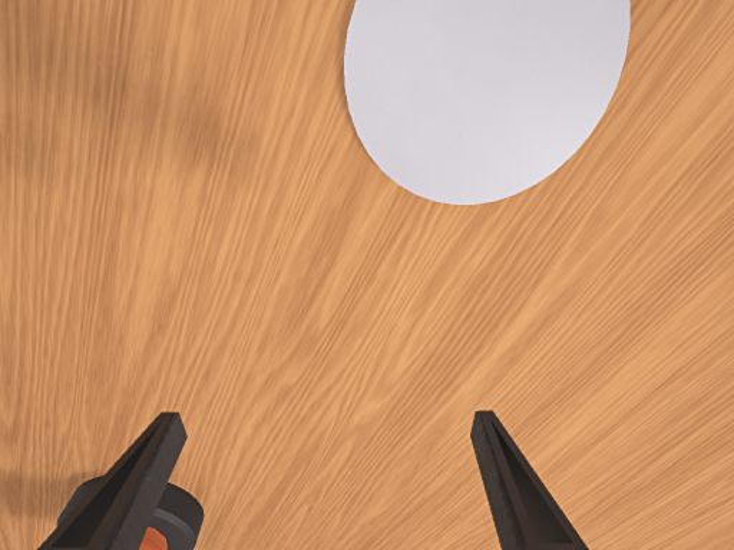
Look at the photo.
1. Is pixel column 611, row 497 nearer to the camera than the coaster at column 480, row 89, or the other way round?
Of the coaster at column 480, row 89 and pixel column 611, row 497, the one in front from the camera's view is the coaster at column 480, row 89.
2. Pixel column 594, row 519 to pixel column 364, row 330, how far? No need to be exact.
The distance from pixel column 594, row 519 to pixel column 364, row 330 is 27 centimetres.
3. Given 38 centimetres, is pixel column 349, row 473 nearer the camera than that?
Yes.
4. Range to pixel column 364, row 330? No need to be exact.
Pixel column 364, row 330 lies at roughly 20 centimetres from the camera.
